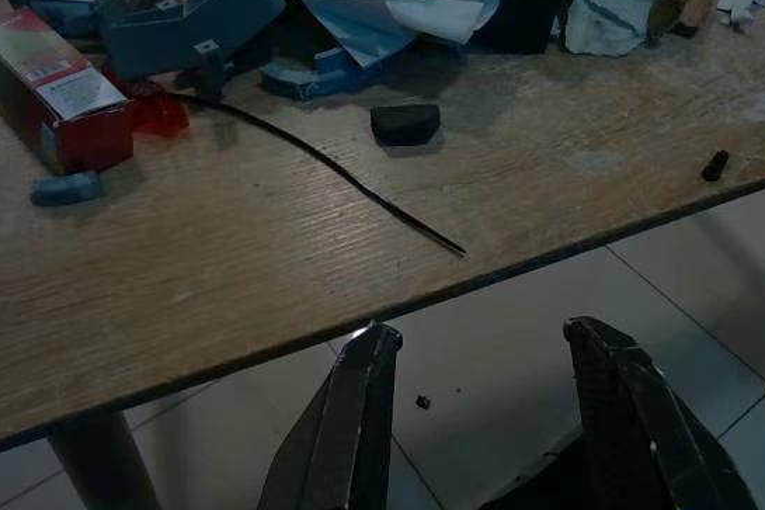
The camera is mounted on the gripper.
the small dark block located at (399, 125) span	3 cm
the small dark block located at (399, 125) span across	2 cm
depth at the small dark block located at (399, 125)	28 cm
